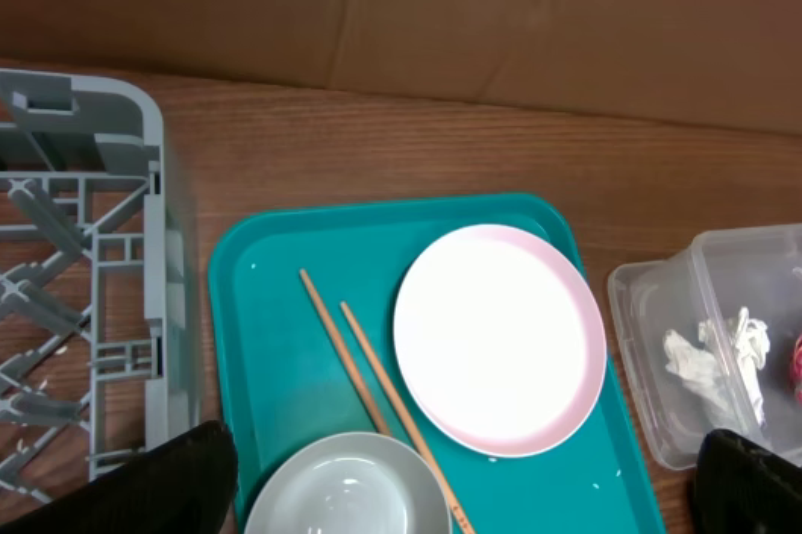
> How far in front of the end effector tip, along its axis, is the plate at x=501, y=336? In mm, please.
273 mm in the pointing direction.
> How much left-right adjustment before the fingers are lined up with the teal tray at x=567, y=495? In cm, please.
7.8 cm right, approximately.
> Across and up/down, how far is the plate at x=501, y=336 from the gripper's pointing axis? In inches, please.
Move the gripper 1.0 in right and 6.0 in down.
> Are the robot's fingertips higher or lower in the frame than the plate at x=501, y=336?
The robot's fingertips are lower in the frame.
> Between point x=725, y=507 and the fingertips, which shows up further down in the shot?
In the shot, point x=725, y=507 appears further down.
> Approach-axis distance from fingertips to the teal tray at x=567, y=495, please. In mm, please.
I'd say 202 mm.
